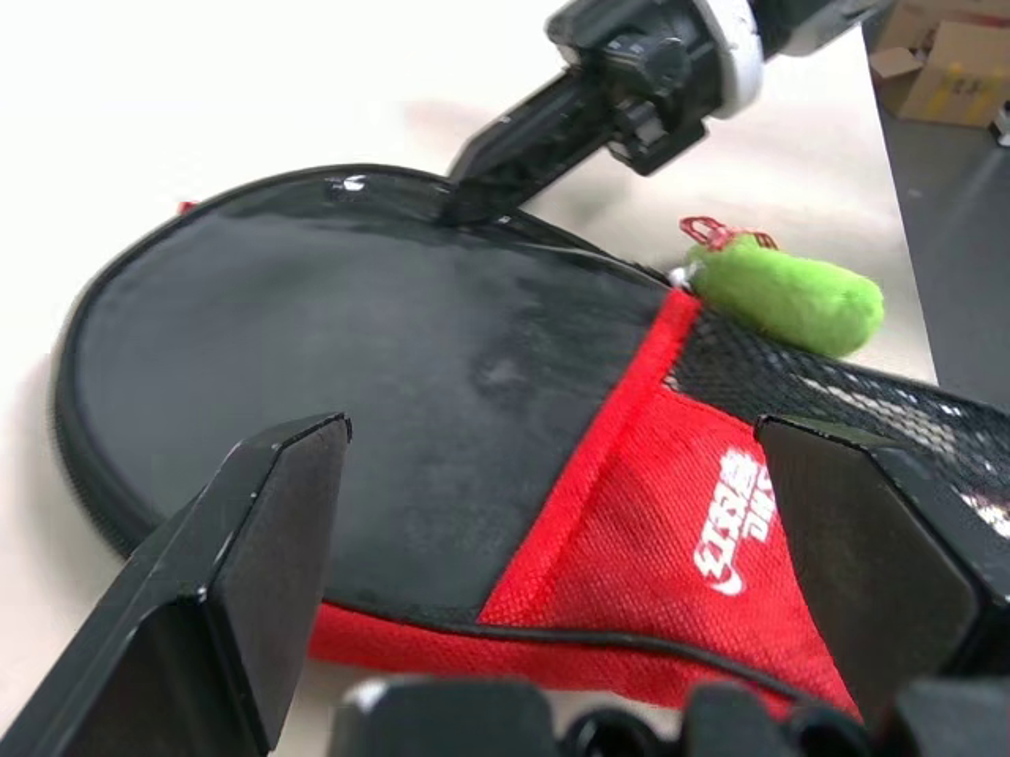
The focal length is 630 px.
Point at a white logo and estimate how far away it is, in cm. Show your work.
Location: (742, 511)
Endpoints: (709, 516), (768, 533)
Apparent size = sqrt((768 - 709)^2 + (533 - 516)^2) = 61 px
Physical size: about 1.5 cm
Distance from the camera = focal length * physical size / apparent size = 630 * 1.5 / 61 = 15.5 cm
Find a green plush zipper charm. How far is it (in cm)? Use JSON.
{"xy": [815, 306], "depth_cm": 19.2}
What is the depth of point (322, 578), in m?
0.087
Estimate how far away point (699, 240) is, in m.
0.248
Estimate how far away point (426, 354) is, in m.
0.189
